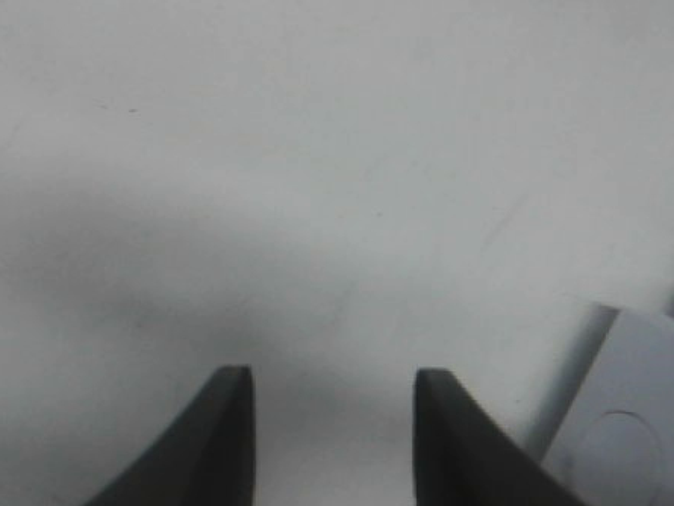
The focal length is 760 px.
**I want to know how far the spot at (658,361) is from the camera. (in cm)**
25.3 centimetres

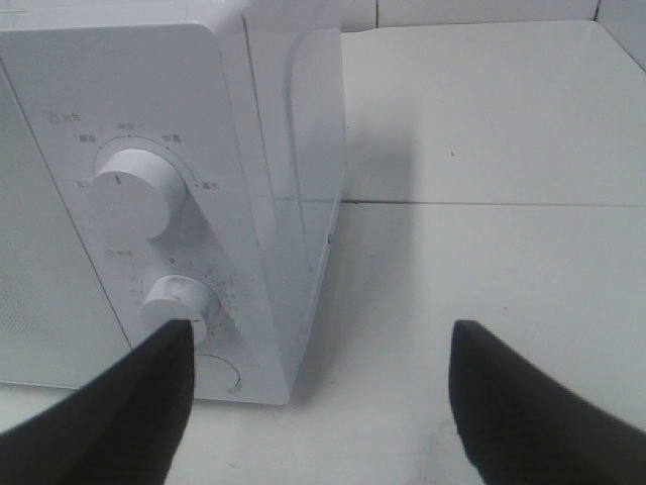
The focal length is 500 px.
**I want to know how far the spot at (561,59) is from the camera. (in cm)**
80.1 centimetres

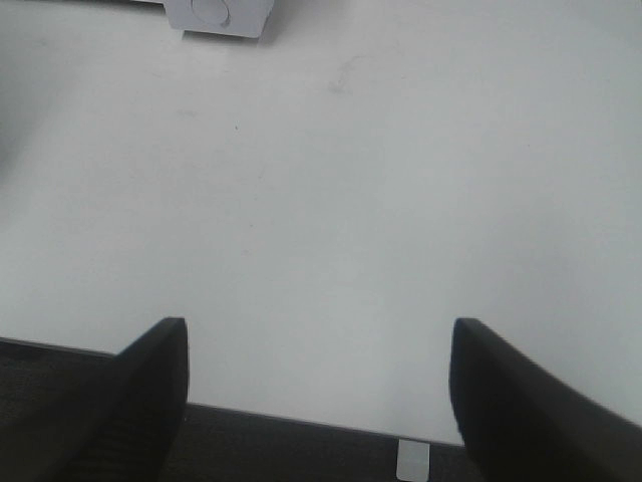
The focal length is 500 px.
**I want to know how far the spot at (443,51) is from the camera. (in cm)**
50.8 centimetres

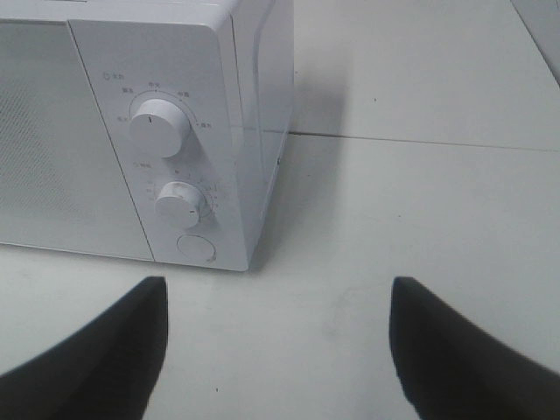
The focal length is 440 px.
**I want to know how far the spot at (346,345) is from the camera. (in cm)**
37.3 centimetres

